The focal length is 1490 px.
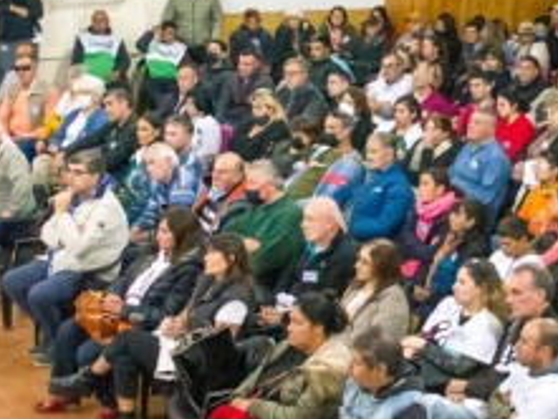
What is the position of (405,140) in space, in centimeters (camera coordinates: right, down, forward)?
(83, -46, 985)

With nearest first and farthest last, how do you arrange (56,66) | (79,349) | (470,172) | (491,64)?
(79,349), (470,172), (491,64), (56,66)

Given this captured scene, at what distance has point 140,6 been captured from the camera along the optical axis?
48.6ft

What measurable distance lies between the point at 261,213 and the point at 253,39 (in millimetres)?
6287

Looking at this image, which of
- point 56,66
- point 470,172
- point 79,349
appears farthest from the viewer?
point 56,66

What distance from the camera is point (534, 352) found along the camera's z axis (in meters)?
5.55

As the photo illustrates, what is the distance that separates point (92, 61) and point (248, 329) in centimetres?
736

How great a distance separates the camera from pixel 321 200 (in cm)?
744

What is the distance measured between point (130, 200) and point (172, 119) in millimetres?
552

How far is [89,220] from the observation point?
309 inches

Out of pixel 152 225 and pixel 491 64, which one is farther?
pixel 491 64

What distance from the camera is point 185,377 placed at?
21.2 ft

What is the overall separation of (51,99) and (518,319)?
5729mm

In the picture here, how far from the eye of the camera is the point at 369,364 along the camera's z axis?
17.3ft

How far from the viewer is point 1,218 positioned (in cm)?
883

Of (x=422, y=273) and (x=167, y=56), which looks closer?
(x=422, y=273)

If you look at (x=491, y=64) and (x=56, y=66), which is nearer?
(x=491, y=64)

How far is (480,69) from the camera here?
40.0ft

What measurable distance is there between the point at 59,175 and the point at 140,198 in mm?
853

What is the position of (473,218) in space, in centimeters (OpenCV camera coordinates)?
(97, 4, 742)

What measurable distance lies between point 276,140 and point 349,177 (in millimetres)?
1365

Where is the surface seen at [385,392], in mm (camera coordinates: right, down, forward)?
(386, 666, 5381)

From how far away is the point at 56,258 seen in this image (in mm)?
7952
